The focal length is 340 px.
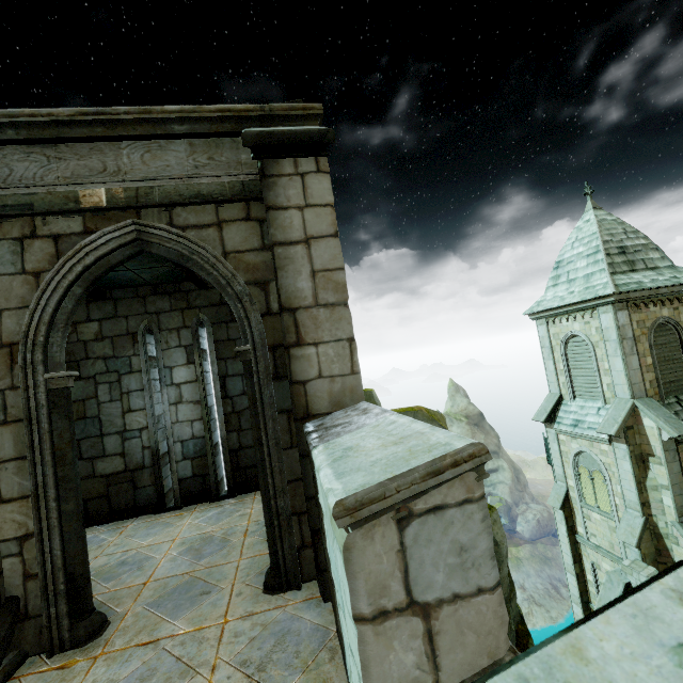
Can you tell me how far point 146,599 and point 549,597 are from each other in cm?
6910

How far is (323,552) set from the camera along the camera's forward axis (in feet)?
10.5

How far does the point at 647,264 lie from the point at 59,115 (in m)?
22.4

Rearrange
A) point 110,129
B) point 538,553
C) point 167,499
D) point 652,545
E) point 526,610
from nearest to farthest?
point 110,129 < point 167,499 < point 652,545 < point 526,610 < point 538,553

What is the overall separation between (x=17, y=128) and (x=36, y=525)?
3.94m

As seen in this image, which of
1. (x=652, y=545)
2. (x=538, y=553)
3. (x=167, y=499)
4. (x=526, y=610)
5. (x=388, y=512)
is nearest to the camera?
(x=388, y=512)

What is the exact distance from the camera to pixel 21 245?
3.40 meters

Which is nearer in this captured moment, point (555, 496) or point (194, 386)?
point (194, 386)

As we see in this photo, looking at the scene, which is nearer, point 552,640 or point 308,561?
point 552,640

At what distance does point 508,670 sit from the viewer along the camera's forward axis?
512 millimetres

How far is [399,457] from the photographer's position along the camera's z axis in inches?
60.9

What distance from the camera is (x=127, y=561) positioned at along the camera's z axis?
461cm

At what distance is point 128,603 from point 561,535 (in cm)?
2286

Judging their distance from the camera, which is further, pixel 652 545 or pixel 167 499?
pixel 652 545

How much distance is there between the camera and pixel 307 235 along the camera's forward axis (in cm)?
350

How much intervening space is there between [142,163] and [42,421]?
286 cm

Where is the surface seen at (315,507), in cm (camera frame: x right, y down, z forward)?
(-25, 159, 327)

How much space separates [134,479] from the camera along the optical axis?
6.30 metres

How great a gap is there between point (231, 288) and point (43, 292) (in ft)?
5.74

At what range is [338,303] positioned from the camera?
137 inches

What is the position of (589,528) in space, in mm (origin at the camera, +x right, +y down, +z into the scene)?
(13021, 9829, 17922)

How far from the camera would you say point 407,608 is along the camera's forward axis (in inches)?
51.8

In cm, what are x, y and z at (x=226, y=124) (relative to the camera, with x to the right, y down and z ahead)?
(-131, -248, 390)
